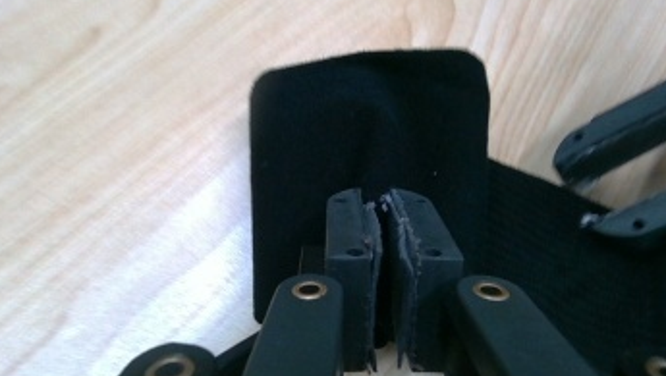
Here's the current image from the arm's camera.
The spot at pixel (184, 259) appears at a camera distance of 5.2in.
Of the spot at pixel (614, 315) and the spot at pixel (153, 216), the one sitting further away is the spot at pixel (153, 216).
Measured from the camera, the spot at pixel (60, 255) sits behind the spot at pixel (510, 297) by 2.4in.
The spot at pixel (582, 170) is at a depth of 5.3in.
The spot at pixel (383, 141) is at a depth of 4.6in.
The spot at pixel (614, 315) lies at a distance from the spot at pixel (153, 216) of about 5.4in.
